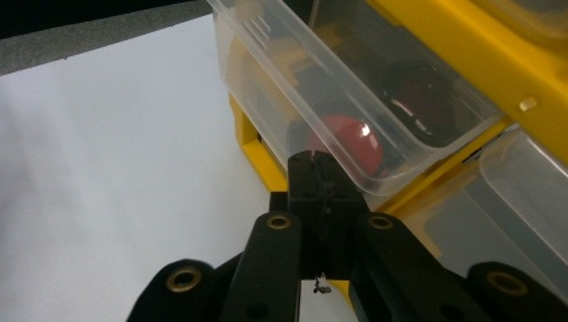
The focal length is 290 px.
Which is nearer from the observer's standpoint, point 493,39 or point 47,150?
point 493,39

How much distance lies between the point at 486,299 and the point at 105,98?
1.135 ft

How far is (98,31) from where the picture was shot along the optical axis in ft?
3.42

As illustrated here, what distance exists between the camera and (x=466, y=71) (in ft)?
0.24

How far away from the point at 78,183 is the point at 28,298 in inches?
3.64

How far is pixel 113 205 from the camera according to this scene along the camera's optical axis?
0.821ft

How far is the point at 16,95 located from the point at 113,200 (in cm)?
16.0

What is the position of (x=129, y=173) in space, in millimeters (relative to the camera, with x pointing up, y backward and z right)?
(-12, -265, -141)

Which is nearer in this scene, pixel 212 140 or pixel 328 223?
pixel 328 223

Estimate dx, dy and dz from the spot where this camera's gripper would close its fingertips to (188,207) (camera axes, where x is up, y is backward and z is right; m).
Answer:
(-0.035, -0.144, -0.093)

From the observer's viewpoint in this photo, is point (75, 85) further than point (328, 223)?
Yes

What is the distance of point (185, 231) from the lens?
246 millimetres

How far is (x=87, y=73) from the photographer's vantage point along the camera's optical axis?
0.31m

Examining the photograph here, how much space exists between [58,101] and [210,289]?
331 millimetres

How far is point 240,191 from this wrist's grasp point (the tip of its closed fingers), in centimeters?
16.4

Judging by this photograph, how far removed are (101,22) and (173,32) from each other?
0.95 meters

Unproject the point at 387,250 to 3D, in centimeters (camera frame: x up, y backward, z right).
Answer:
(-2.0, -6.4, 2.3)

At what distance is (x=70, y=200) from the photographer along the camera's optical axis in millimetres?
249

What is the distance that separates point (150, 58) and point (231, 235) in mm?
228

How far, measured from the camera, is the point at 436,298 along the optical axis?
5.1cm

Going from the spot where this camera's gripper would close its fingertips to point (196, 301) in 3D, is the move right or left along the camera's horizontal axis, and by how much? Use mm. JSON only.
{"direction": "left", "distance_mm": 25}

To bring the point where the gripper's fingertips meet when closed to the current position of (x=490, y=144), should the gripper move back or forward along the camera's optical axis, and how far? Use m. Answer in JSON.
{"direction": "back", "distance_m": 0.036}

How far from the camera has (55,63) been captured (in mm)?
314

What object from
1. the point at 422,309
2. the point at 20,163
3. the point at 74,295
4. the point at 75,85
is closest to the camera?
the point at 422,309

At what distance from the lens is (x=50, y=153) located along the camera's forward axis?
0.876 ft

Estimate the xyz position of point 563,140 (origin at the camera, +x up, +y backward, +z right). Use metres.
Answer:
(0.004, -0.062, 0.060)

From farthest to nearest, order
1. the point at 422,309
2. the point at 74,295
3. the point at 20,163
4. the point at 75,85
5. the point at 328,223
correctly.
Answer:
the point at 75,85
the point at 20,163
the point at 74,295
the point at 328,223
the point at 422,309
